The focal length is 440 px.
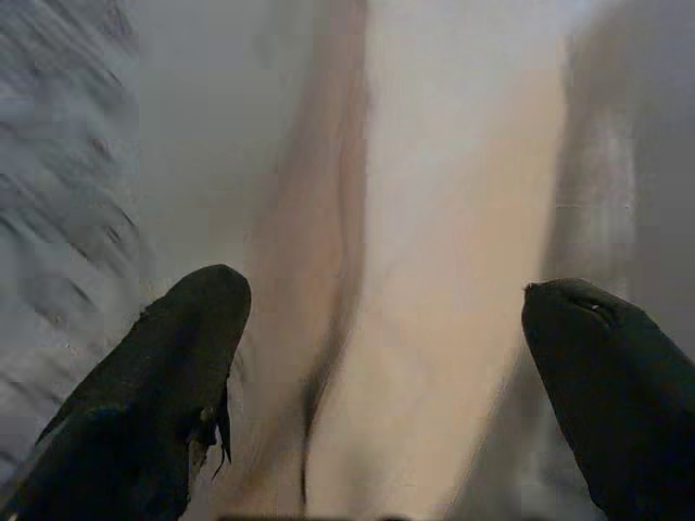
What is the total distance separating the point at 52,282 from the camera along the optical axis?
15.5cm

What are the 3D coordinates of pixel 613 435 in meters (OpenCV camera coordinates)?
(0.042, 0.028, 0.071)

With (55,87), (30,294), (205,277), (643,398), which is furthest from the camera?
(55,87)

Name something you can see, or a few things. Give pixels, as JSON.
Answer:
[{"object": "pillow", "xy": [635, 163]}]

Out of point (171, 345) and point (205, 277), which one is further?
point (205, 277)

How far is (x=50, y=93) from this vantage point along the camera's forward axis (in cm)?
18.1

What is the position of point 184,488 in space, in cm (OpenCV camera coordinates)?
(-2.6, 3.6, 7.0)

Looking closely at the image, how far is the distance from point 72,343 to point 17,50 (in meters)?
0.118

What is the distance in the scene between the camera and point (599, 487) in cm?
7.5

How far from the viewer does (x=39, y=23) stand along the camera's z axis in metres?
0.188

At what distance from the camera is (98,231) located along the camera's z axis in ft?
0.583

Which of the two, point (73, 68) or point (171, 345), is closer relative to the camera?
point (171, 345)

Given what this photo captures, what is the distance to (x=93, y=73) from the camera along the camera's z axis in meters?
0.203

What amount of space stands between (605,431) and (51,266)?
0.560ft

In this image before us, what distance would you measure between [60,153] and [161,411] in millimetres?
154

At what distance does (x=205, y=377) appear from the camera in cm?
7.8

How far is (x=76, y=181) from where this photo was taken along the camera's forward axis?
17.7 cm

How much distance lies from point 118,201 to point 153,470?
155 millimetres
